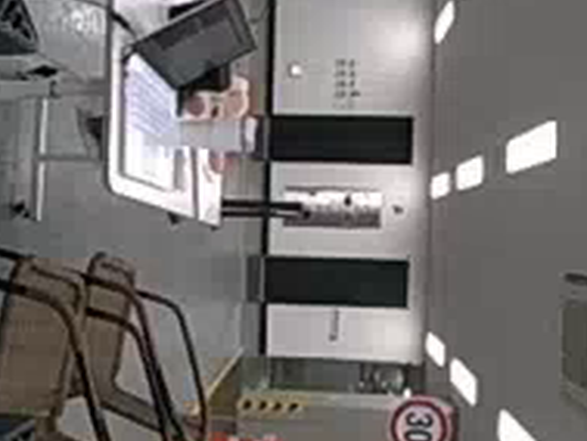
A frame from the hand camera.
Range to the point at [1, 243] (cm)? 224
Please compute the straight-line distance between the point at [495, 250] and the point at [222, 41]. [cm] 564
What is the distance between the camera and the point at [352, 163] (cm)? 920
I need to know which of the point at [374, 57] and the point at [222, 41] is farther from the camera. point at [374, 57]
Depth to the point at [63, 284], please. [cm] 169
